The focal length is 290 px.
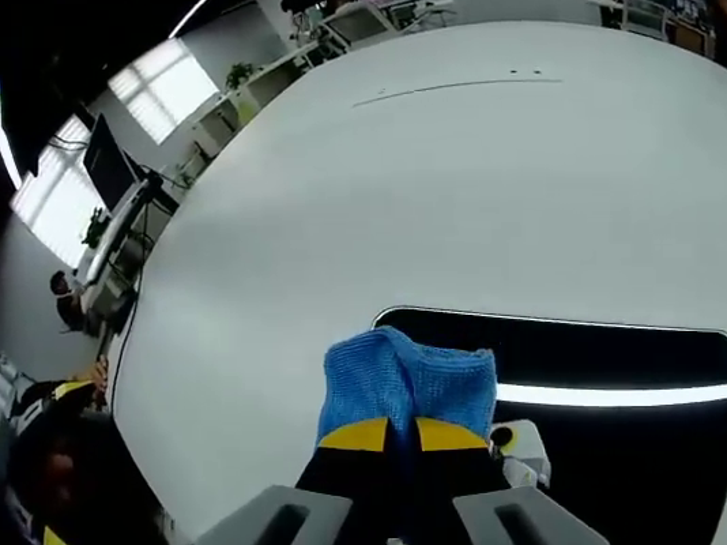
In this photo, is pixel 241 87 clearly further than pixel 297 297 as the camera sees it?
Yes

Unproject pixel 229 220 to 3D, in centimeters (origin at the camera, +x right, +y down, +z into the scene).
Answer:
(-17.9, -7.2, 34.9)

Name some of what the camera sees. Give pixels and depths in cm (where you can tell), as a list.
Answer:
- white table [479,179]: 19.8 cm
- blue cloth [407,380]: 10.2 cm
- mirror [616,431]

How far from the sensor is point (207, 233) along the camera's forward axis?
366 mm

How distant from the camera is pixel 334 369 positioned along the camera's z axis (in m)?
0.123

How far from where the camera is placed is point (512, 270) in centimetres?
14.8

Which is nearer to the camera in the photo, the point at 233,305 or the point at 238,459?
the point at 238,459

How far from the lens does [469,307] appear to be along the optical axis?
0.484 ft

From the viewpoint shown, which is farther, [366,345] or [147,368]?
[147,368]

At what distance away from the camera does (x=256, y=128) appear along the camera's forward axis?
0.604 m

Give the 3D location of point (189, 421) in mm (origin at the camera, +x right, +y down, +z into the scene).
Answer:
(-157, 127, 193)

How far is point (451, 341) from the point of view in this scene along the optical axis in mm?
139

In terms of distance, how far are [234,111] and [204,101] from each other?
0.681 metres

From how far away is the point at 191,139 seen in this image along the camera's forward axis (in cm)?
378.7

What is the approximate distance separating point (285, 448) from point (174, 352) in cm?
19.2

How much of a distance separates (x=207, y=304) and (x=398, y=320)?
211 millimetres

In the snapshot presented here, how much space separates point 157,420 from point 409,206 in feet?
1.071

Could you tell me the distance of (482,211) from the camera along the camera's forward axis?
180 mm
